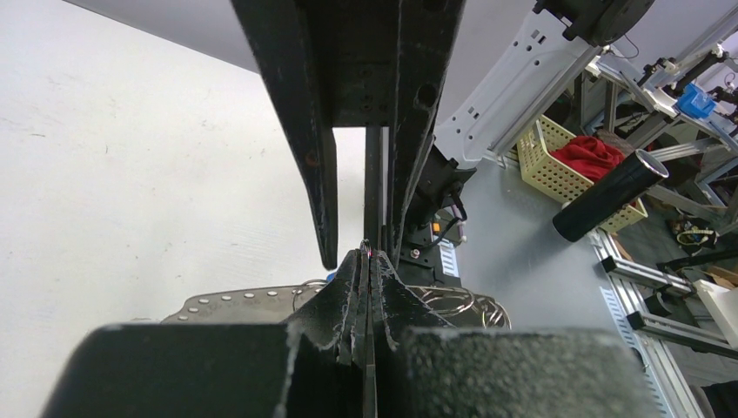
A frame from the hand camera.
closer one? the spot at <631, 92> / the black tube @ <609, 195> The black tube @ <609, 195> is the nearer one.
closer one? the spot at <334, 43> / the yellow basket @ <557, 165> The spot at <334, 43> is the nearer one.
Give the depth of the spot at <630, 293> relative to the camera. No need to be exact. Estimated at 0.75 metres.
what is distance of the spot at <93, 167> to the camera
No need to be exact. Close to 0.43 metres.
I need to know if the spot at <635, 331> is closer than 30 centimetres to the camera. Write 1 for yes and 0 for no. 0
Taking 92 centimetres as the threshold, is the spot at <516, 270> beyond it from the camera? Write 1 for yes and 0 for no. 0
